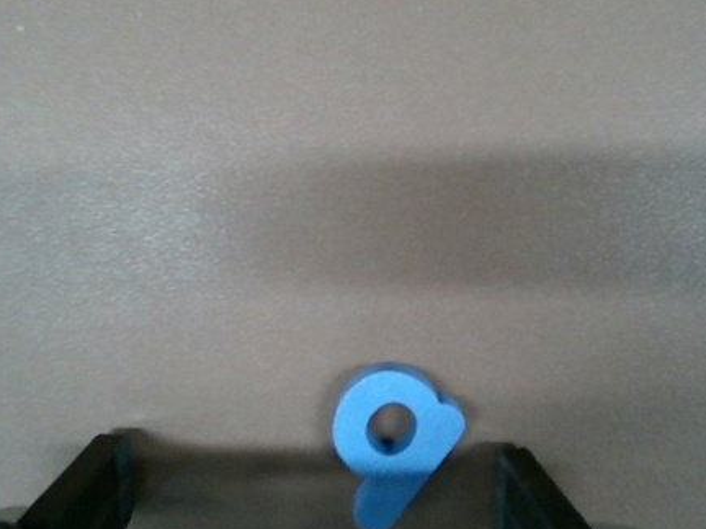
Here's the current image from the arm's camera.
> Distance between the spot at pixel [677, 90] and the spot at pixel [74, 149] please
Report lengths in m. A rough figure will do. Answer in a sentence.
The 3D distance between the spot at pixel [677, 90] and the spot at pixel [74, 149] comes to 0.14 metres.
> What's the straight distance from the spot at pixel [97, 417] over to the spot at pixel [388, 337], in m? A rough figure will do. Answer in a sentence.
The Euclidean distance from the spot at pixel [97, 417] to the spot at pixel [388, 337] measures 0.07 metres.
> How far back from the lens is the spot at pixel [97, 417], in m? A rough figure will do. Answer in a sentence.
In this image, the depth of the spot at pixel [97, 417] is roughly 0.15 metres.
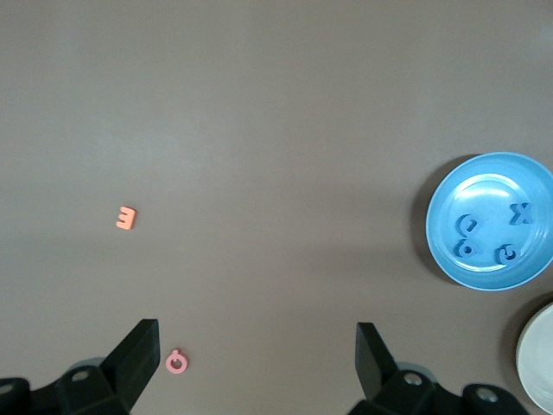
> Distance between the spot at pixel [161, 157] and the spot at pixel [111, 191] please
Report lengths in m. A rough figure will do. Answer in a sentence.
The 3D distance between the spot at pixel [161, 157] and the spot at pixel [111, 191] comes to 0.09 metres.
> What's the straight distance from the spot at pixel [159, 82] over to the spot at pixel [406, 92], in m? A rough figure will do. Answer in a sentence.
The Euclidean distance from the spot at pixel [159, 82] to the spot at pixel [406, 92] measures 0.35 metres.
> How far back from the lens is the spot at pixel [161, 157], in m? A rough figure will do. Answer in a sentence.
In this image, the depth of the spot at pixel [161, 157] is roughly 0.49 metres.
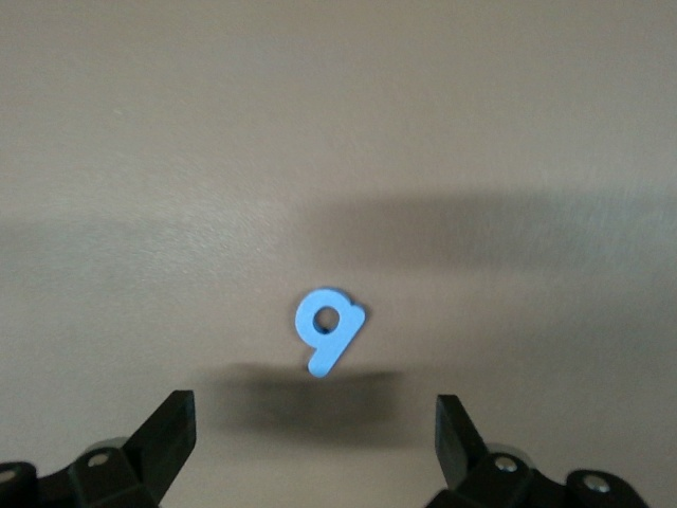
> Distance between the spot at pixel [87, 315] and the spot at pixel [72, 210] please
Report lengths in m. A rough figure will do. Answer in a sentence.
The 3D distance between the spot at pixel [87, 315] and the spot at pixel [72, 210] comes to 0.05 metres.
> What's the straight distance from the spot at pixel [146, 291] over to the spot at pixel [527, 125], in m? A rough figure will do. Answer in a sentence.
The Euclidean distance from the spot at pixel [146, 291] to the spot at pixel [527, 125] measures 0.17 metres.
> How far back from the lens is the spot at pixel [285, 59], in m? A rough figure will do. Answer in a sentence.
In this image, the depth of the spot at pixel [285, 59] is roughly 0.17 metres.
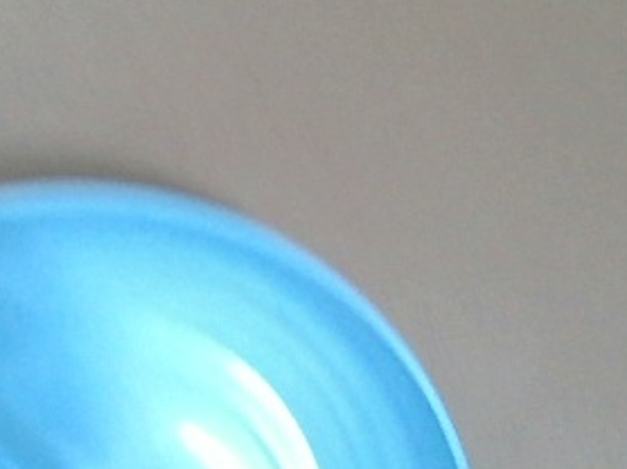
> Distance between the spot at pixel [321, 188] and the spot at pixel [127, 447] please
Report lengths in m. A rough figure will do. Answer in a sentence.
The 3D distance between the spot at pixel [321, 188] and the spot at pixel [127, 447] comes to 0.08 metres.
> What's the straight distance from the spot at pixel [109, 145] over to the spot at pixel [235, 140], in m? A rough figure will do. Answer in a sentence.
The Euclidean distance from the spot at pixel [109, 145] to the spot at pixel [235, 140] measures 0.03 metres.
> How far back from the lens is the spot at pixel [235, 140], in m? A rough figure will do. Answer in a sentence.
In this image, the depth of the spot at pixel [235, 140] is roughly 0.22 metres.
